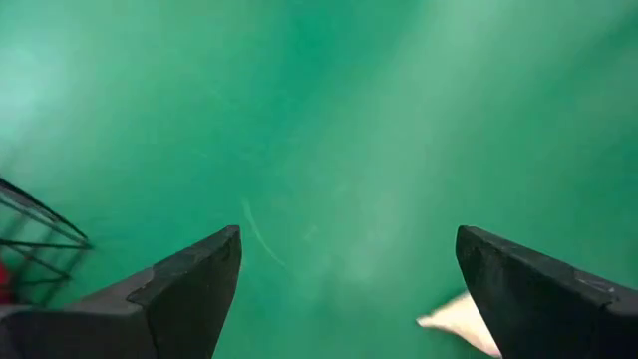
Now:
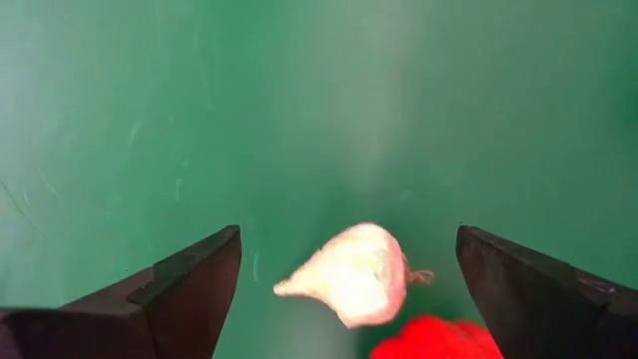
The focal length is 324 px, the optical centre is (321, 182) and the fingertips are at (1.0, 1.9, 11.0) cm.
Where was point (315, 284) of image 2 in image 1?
[460, 320]
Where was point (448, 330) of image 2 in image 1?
out of view
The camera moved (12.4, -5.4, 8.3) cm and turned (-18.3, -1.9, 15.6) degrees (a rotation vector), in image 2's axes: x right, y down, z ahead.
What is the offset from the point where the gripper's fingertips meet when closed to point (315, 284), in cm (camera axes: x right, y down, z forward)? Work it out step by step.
In image 1: (460, 320)
Lens distortion: small
Without the rotation = (460, 320) rotated by (18.3, 1.9, -15.6) degrees = (481, 171)
Shift in x = 481 - 315 = 166 px
Pixels from centre = 481 - 321 = 160 px
Depth = (focal length × move right - pixels from centre × move ahead) / shift = (324 × 12.4 - 160 × 8.3) / 166 = (4017.6 - 1328) / 166 = 2689.6 / 166 = 16.2 cm
Right of the camera = (x - centre x) × depth / focal length = (315 - 321) × 16.2 / 324 = -0.3 cm
Down from the camera = (y - centre y) × depth / focal length = (284 - 182) × 16.2 / 324 = 5.1 cm
Offset = (right, down, depth) - fingertips = (-0.3, 5.1, 16.2) - (1.0, 1.9, 11.0) = (-1.3, 3.2, 5.2) cm
Between the fingers? no
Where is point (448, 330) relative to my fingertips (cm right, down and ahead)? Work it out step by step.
In image 1: out of view, so can't triangulate
Depth ≈ 14.2 cm
Right of the camera = (x - centre x) × depth / focal length = (448 - 321) × 14.2 / 324 = 5.6 cm
Down from the camera = (y - centre y) × depth / focal length = (330 - 182) × 14.2 / 324 = 6.5 cm
Offset = (right, down, depth) - fingertips = (5.6, 6.5, 14.2) - (1.0, 1.9, 11.0) = (4.6, 4.6, 3.2) cm
Between the fingers? no
